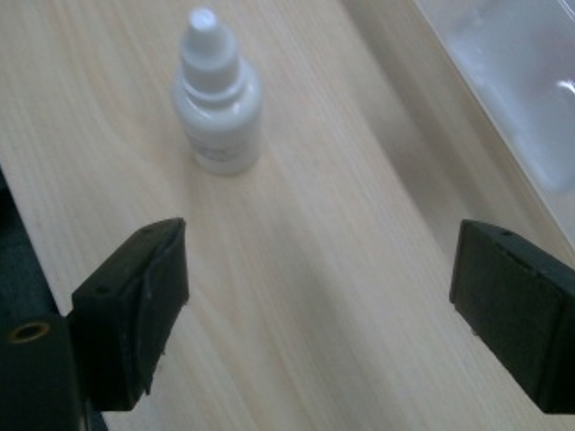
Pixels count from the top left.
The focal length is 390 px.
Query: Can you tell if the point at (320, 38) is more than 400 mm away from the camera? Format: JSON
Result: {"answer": false}
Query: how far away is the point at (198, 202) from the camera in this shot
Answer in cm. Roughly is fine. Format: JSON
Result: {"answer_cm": 17}
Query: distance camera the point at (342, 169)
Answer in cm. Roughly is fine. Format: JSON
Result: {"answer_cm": 18}
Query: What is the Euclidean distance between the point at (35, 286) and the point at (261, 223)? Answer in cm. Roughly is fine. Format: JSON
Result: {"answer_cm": 16}
